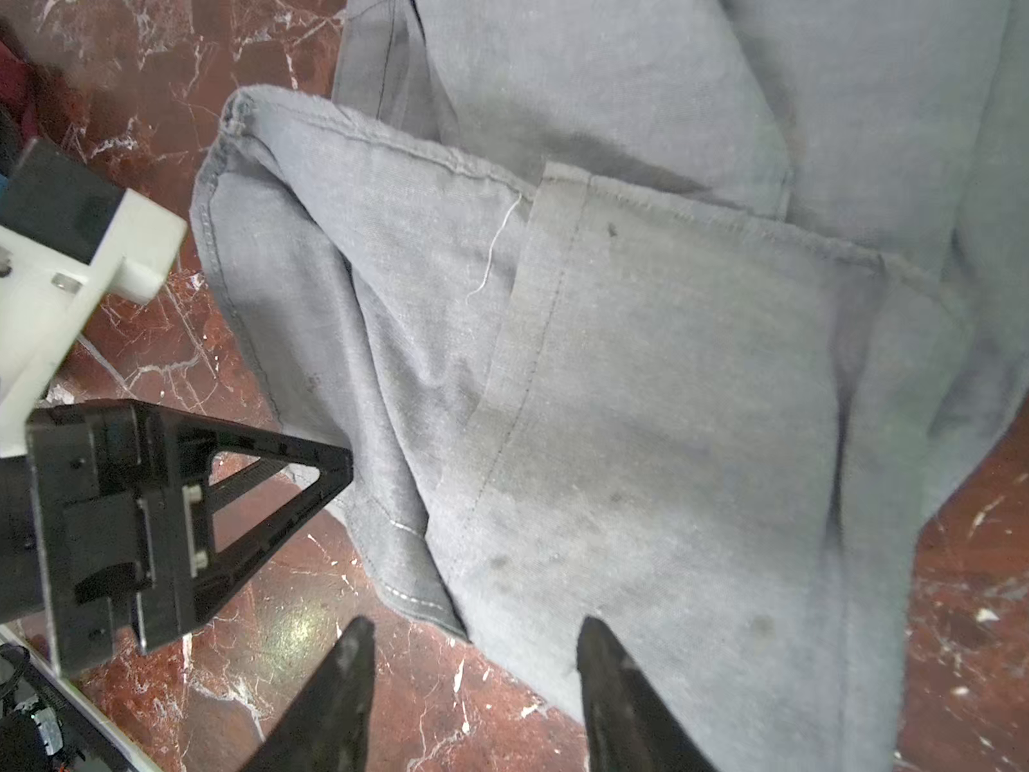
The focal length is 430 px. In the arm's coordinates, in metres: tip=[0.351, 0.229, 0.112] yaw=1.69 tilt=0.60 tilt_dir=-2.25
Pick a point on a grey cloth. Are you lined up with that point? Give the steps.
Grey cloth: pixel (651, 365)
Going straight down, the gripper lands at: (521, 564)
Offset right in the image ≈ 0.035 m
Offset up in the image ≈ 0.055 m
Image right, in the arm's axes = (cos(yaw), sin(yaw)) = (cos(1.69), sin(1.69)) = (-0.119, 0.993)
Image up, in the arm's axes = (-sin(yaw), cos(yaw)) = (-0.993, -0.119)
Move = offset right × image right + offset up × image up = 0.035 × (-0.119, 0.993) + 0.055 × (-0.993, -0.119) = (-0.059, 0.028) m
Goal = tip + move = (0.351, 0.229) + (-0.059, 0.028) = (0.292, 0.257) m
Distance to move = √((-0.059)² + 0.028²) = 0.065 m
Lined up (within 0.02 m)? 0.065 ≥ 0.02, so no
